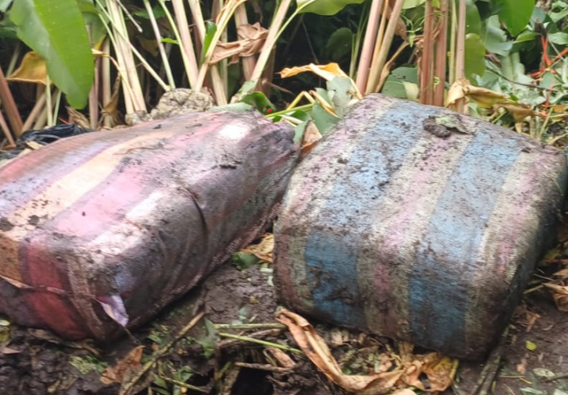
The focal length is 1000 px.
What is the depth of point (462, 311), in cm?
182.1
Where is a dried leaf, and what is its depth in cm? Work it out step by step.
Location: (315, 69)
Edges: (281, 71), (348, 76)
Span in pixels = √((348 - 281)² + (76 - 71)²) = 67 px
Actual span ≈ 16.5 cm
Distance = focal length × actual span / span in pixels = 1000 × 16.5 / 67 = 246.3 cm
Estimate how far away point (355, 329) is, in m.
1.957
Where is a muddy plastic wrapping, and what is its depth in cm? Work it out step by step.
Location: (416, 225)
Edges: (274, 251), (561, 199)
Span in pixels = √((561 - 274)² + (251 - 199)²) = 292 px
Actual span ≈ 55.1 cm
Distance = focal length × actual span / span in pixels = 1000 × 55.1 / 292 = 188.7 cm
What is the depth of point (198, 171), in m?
2.075
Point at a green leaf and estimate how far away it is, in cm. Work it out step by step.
Location: (474, 56)
Edges: (472, 33), (474, 80)
Span in pixels = √((474 - 472)² + (80 - 33)²) = 47 px
Actual span ≈ 11.1 cm
Distance = focal length × actual span / span in pixels = 1000 × 11.1 / 47 = 236.2 cm
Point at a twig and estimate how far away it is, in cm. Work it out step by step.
Location: (260, 342)
Edges: (218, 333), (303, 351)
Span in pixels = √((303 - 218)² + (351 - 333)²) = 87 px
Actual span ≈ 17.1 cm
Distance = focal length × actual span / span in pixels = 1000 × 17.1 / 87 = 196.6 cm
